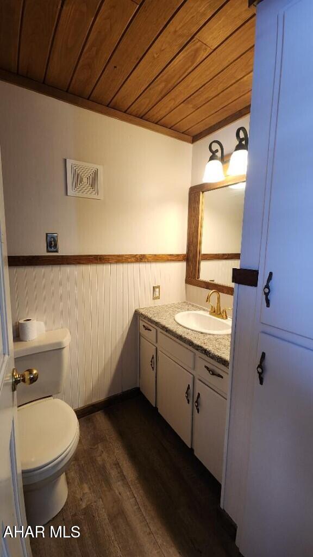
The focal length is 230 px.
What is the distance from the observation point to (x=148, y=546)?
3.54ft

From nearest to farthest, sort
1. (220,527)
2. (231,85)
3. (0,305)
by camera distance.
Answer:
(0,305)
(220,527)
(231,85)

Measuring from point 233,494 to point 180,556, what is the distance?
0.36 metres

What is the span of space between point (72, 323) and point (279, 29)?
1.80 m

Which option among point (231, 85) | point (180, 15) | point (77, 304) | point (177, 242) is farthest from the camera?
point (177, 242)

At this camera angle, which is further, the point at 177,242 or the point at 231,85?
the point at 177,242

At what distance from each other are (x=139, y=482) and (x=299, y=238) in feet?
5.11

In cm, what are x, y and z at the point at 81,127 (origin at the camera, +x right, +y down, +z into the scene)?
(-50, -101, 158)

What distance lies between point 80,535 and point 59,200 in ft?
5.98

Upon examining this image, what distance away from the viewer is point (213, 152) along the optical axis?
1684 mm

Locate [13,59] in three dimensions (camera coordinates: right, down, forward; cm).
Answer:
(-73, -113, 121)

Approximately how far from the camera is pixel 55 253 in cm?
159

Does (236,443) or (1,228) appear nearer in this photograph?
(1,228)

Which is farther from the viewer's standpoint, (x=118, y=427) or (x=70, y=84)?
(x=118, y=427)

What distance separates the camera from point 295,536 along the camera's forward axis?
0.81 m

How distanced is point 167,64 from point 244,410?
5.60 feet

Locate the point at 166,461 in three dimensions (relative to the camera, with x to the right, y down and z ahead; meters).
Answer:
(0.06, 1.17, 1.50)

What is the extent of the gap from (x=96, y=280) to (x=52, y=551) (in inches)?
55.5

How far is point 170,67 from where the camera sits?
4.08 ft

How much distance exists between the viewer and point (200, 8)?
37.0 inches

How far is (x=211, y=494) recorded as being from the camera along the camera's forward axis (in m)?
1.31

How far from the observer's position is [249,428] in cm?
96

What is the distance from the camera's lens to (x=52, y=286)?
5.26 ft
